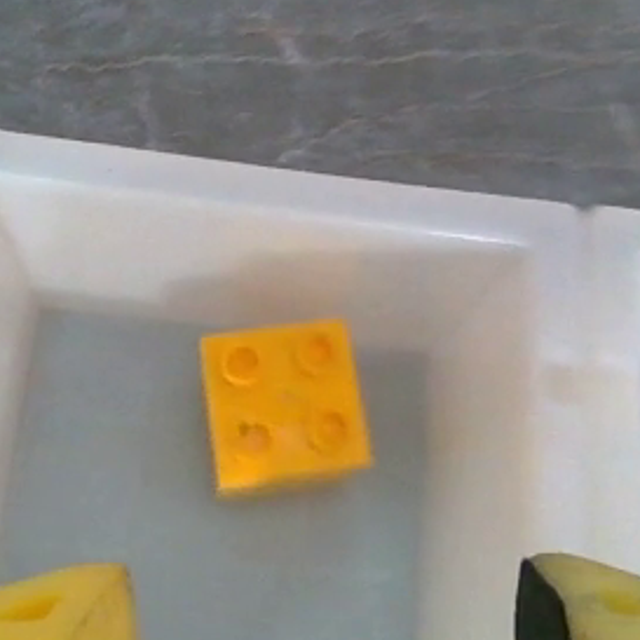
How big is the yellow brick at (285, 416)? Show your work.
Physical size ≈ 3.2 cm
Opposite edges: (274, 329), (295, 484)
Size in pixels = sqrt((295 - 274)^2 + (484 - 329)^2) = 156 px
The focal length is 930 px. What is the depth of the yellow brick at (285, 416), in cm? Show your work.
Distance = focal length * physical size / size in pixels = 930 * 3.2 / 156 = 19.1 cm
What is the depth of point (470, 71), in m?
0.274
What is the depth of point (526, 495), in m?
0.163
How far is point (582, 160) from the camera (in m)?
0.269
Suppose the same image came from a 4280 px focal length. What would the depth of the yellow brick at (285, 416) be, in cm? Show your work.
Distance = focal length * physical size / size in pixels = 4280 * 3.2 / 156 = 87.8 cm
